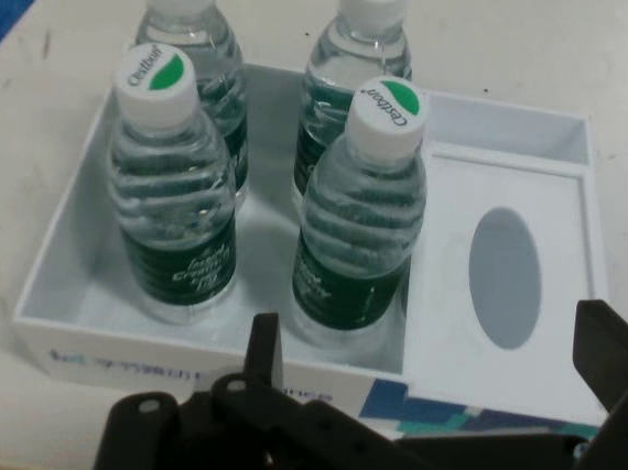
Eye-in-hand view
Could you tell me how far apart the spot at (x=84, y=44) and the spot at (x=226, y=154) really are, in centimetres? roughly 27.8 centimetres
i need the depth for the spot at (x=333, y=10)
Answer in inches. roughly 23.1 inches
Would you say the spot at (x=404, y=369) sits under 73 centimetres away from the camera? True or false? true
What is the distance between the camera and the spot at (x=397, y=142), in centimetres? roughly 26.4 centimetres
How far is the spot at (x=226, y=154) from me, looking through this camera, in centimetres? roughly 32.1 centimetres
